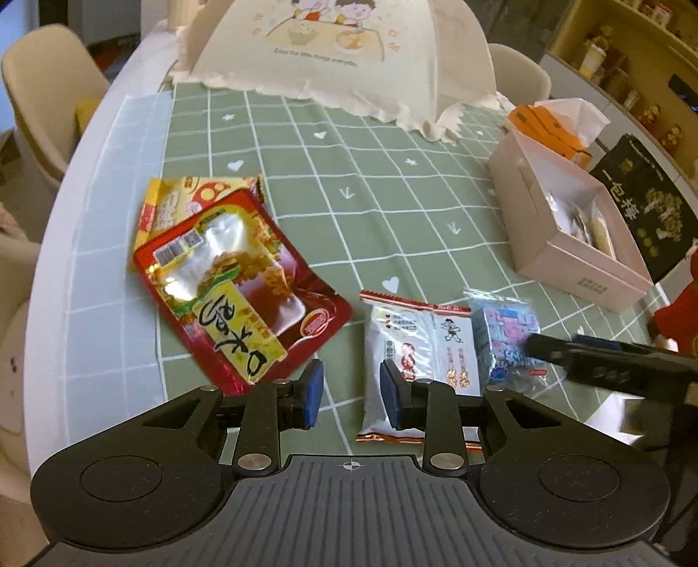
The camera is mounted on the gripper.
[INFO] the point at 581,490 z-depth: 43 mm
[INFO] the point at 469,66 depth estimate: 565 mm
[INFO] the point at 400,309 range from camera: 214 mm
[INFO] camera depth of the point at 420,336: 205 mm
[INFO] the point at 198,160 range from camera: 273 mm
